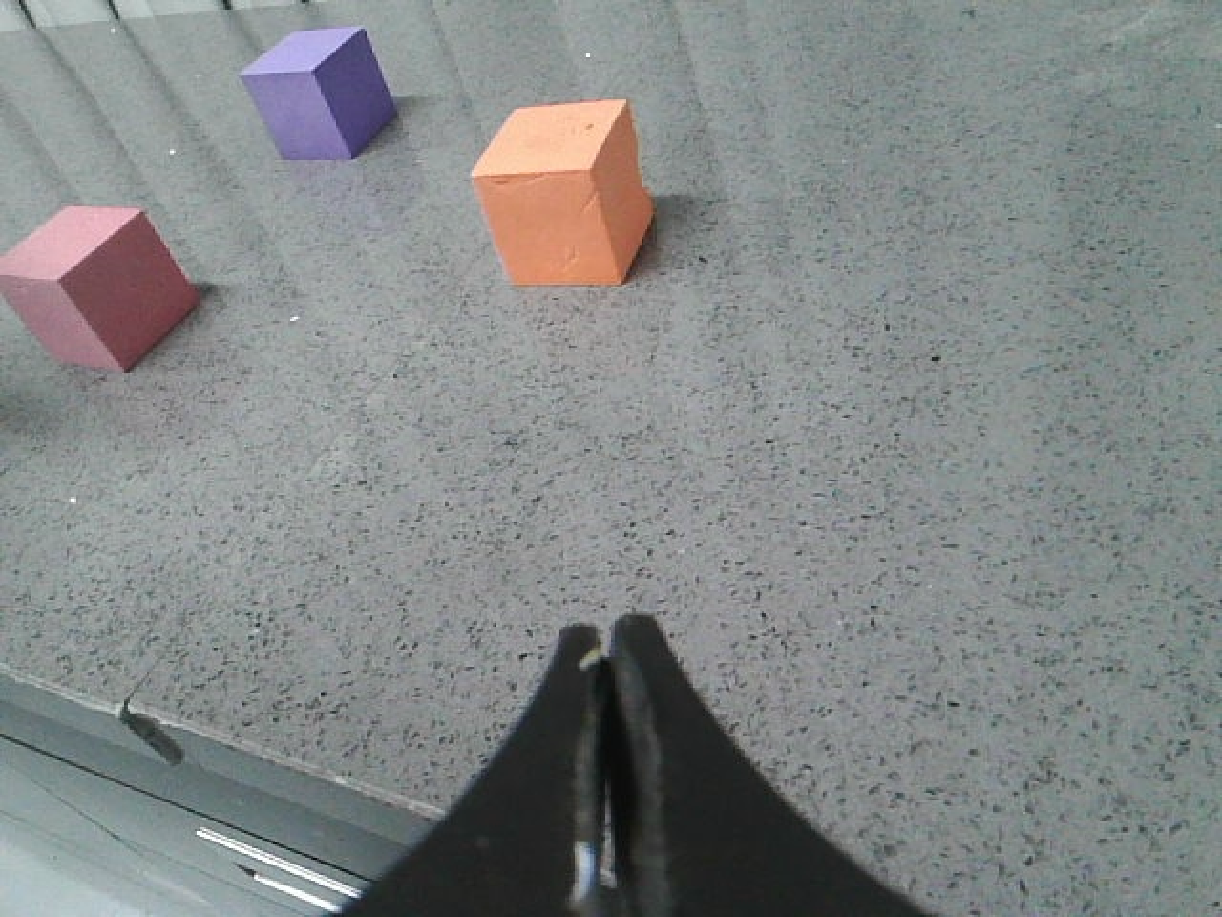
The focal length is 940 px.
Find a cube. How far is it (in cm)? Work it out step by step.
Location: (566, 201)
Opposite edges: (554, 106), (571, 283)
Span in pixels = √((571 - 554)² + (283 - 106)²) = 178 px
Physical span ≈ 8.3 cm
Distance = focal length · physical span / span in pixels = 940 · 8.3 / 178 = 43.8 cm
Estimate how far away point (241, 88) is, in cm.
74.6
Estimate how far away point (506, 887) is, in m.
0.063
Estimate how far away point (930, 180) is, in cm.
44.5
